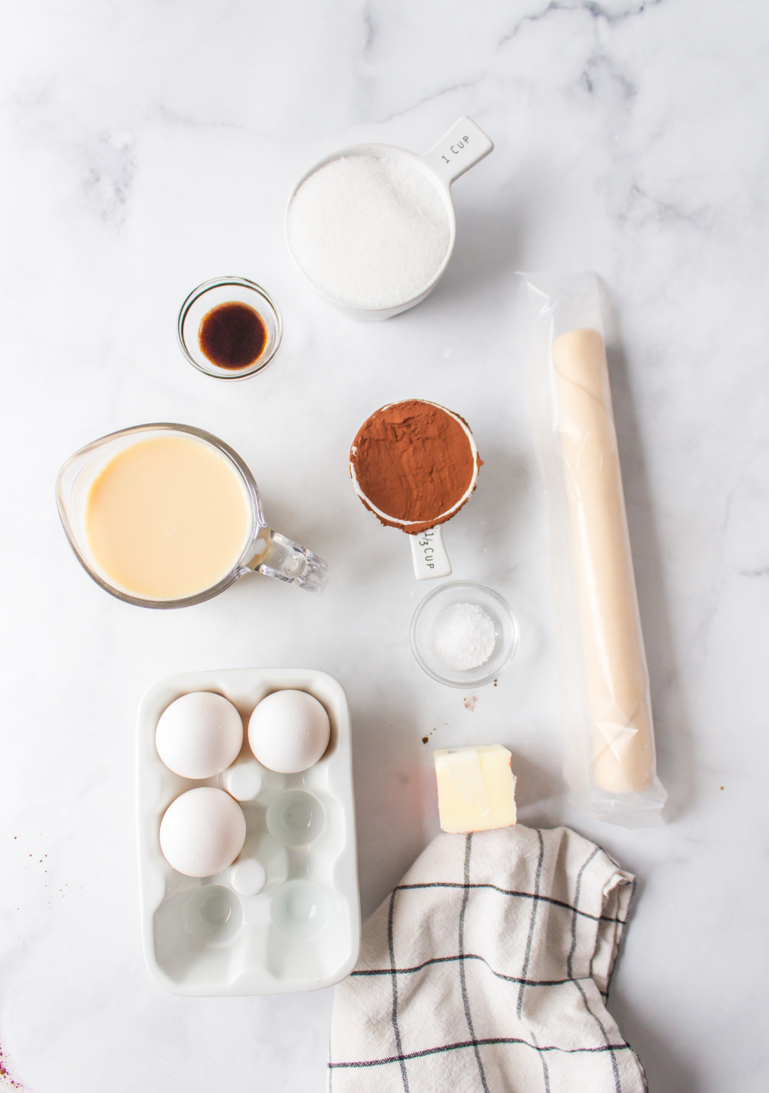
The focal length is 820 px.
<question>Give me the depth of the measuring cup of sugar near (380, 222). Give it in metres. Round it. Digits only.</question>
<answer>0.41</answer>
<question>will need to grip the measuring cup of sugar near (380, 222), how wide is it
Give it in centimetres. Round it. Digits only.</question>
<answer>9</answer>
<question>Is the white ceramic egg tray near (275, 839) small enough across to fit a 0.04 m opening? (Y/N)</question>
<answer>N</answer>
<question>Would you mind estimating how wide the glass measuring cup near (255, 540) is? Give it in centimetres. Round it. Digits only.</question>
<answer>9</answer>
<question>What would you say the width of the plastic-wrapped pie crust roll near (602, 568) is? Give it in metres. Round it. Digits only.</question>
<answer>0.03</answer>
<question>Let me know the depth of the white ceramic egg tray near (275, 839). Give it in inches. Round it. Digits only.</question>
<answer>16</answer>
